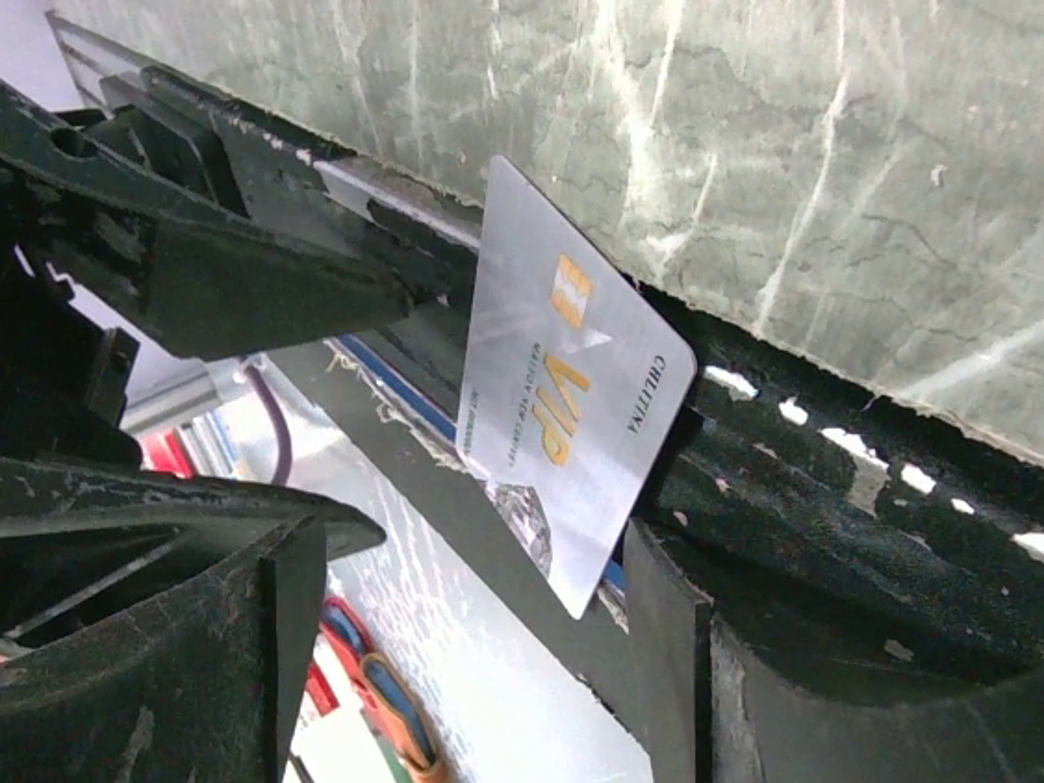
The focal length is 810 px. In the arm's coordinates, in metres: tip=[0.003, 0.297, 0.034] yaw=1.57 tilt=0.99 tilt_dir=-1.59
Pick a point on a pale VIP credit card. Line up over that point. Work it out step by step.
Pale VIP credit card: at (581, 370)
Going straight down, the gripper lands at: (576, 487)
Offset right in the image ≈ -0.004 m
Offset up in the image ≈ 0.028 m
Image right, in the arm's axes = (cos(yaw), sin(yaw)) = (cos(1.57), sin(1.57)) = (0.001, 1.000)
Image up, in the arm's axes = (-sin(yaw), cos(yaw)) = (-1.000, 0.001)
Move = offset right × image right + offset up × image up = -0.004 × (0.001, 1.000) + 0.028 × (-1.000, 0.001) = (-0.028, -0.004) m
Target = tip + move = (0.003, 0.297) + (-0.028, -0.004) = (-0.025, 0.293) m
Distance to move = √((-0.028)² + (-0.004)²) = 0.028 m
Already lined up (within 0.02 m)? 0.028 ≥ 0.02, so no
